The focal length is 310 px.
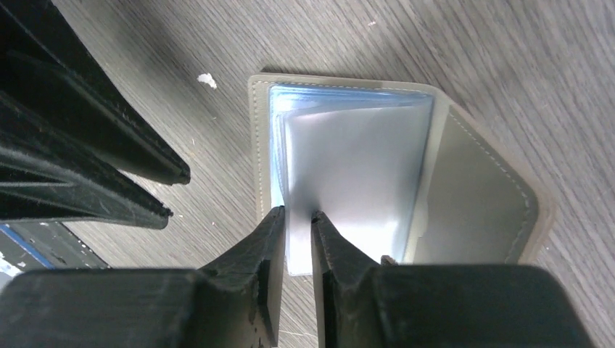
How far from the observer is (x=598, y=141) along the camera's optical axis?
12.5cm

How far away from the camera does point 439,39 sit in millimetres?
122

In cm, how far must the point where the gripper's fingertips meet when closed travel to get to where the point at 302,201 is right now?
1.1

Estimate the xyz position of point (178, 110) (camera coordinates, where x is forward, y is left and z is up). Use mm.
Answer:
(168, 67, 36)

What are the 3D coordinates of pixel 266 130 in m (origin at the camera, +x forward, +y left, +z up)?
(0.160, 0.019, 0.024)

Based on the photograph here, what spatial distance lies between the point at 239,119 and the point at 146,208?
6.5 cm

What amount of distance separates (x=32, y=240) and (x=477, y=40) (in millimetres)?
353

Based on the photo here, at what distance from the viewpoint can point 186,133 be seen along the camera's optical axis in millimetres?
174

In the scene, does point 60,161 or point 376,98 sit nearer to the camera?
point 60,161

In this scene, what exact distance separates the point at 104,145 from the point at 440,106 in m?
0.140

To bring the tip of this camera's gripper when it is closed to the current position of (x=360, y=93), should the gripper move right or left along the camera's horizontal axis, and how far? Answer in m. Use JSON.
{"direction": "right", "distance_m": 0.028}

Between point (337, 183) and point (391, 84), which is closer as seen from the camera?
point (391, 84)

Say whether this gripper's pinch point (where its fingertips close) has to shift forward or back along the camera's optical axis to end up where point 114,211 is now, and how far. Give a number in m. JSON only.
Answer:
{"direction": "back", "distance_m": 0.030}

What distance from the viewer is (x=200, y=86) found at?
0.519 ft

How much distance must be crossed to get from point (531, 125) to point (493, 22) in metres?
0.045

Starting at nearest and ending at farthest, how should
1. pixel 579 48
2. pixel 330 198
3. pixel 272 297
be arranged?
pixel 272 297 < pixel 579 48 < pixel 330 198

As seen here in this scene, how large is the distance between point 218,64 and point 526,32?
12.8 centimetres

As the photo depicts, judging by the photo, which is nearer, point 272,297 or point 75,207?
point 272,297

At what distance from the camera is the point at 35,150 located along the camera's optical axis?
0.303ft

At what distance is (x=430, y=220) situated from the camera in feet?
0.490

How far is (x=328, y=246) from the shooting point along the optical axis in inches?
3.76

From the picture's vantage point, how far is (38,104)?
113mm

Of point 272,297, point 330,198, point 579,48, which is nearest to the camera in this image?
point 272,297

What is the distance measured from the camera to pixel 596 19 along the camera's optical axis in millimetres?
107

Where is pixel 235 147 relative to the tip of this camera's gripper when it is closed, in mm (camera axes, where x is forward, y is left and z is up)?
(21, 34, 35)

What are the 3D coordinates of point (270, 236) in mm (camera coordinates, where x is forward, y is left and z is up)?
(105, 11, -20)

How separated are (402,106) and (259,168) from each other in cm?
8.1
